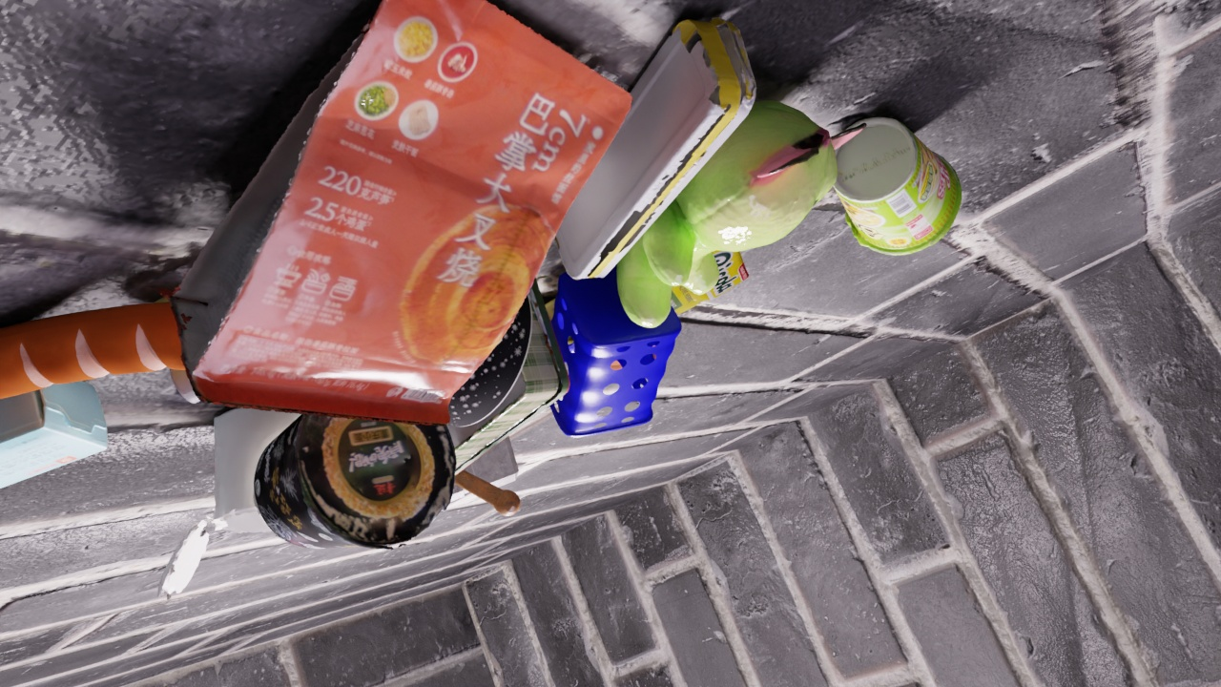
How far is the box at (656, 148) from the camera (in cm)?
54.6
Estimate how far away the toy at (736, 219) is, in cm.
60.2
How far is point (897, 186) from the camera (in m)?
0.677
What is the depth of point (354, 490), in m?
0.640
